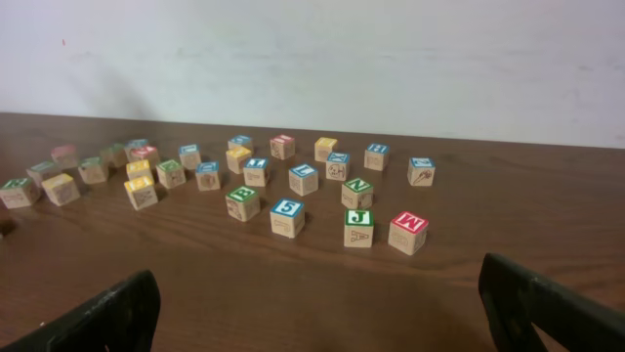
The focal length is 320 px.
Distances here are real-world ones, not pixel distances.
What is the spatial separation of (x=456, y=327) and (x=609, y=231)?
0.24 metres

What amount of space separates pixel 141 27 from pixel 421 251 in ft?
2.11

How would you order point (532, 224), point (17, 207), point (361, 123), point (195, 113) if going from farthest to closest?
1. point (195, 113)
2. point (361, 123)
3. point (17, 207)
4. point (532, 224)

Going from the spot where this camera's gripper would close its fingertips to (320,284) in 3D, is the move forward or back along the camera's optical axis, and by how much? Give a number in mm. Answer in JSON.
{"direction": "forward", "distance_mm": 212}

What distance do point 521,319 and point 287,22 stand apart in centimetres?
56.6

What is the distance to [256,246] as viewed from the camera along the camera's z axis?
0.35 meters

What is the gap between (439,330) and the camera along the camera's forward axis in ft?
0.86

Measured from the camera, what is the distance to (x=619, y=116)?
0.50 m

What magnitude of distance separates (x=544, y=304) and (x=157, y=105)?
755 millimetres

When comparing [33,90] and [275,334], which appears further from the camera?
[33,90]

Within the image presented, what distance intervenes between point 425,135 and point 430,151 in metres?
0.06

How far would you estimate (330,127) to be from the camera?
0.63 metres

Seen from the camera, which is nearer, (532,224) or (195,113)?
(532,224)

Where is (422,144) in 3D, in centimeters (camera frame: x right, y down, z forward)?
(20.2, -5.4, 56.5)

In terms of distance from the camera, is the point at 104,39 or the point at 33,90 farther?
the point at 33,90

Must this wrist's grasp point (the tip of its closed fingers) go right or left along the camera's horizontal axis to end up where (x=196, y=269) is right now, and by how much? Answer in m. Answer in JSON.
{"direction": "left", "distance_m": 0.117}

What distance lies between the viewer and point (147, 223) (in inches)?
15.55

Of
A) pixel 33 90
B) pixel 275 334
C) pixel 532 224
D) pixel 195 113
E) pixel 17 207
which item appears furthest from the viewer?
pixel 33 90

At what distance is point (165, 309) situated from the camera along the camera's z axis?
0.943 ft

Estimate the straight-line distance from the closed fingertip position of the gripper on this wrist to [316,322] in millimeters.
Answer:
200

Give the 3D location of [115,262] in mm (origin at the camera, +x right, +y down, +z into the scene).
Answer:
(-209, 95, 339)

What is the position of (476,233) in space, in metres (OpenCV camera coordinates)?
(0.191, 0.067, 0.360)

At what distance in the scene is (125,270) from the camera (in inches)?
12.94

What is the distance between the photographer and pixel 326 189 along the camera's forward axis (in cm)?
45.1

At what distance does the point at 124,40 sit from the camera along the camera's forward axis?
2.083ft

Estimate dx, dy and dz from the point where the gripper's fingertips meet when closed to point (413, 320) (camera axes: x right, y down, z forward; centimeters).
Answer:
(8.9, 9.0, 17.5)

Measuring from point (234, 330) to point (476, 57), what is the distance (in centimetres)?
52.0
